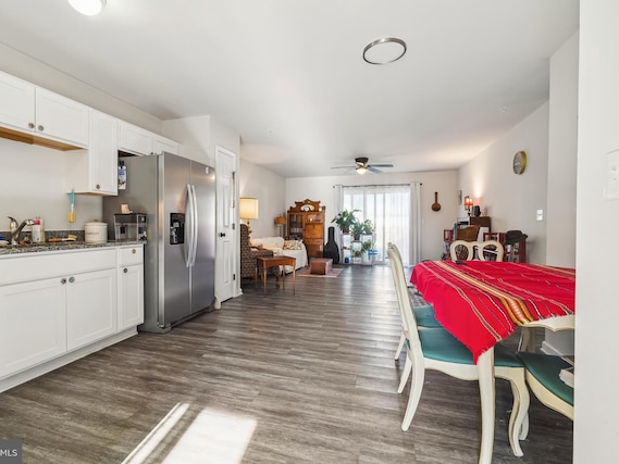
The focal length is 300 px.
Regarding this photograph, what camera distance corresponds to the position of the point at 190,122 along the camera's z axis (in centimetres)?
390

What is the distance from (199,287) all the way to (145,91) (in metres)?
2.26

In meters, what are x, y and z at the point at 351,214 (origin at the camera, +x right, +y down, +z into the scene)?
(1.16, -0.49, 8.33)

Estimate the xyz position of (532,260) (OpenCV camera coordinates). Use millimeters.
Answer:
(2913, 371, 4036)

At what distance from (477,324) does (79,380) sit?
2495 mm

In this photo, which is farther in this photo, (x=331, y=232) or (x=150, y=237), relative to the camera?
(x=331, y=232)

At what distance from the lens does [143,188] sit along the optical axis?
295cm

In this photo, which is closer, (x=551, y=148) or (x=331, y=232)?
(x=551, y=148)

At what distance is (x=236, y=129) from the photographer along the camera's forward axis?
14.6 ft

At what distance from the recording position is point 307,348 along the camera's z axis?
2649 millimetres

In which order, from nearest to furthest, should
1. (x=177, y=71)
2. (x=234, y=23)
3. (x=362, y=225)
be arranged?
(x=234, y=23) → (x=177, y=71) → (x=362, y=225)

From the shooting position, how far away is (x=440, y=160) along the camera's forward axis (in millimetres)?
6747

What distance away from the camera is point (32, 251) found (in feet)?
6.29

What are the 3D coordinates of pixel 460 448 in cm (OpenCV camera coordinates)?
(73, 106, 148)

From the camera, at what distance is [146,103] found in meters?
3.42

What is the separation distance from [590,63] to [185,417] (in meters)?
2.29

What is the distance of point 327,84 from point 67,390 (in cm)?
336

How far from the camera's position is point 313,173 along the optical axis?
27.5 feet

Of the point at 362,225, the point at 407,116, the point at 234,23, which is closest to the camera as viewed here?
the point at 234,23

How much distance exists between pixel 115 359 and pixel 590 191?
9.91 ft

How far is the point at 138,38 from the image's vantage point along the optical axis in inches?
88.2

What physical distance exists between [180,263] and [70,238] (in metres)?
1.01

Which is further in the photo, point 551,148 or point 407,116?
point 407,116
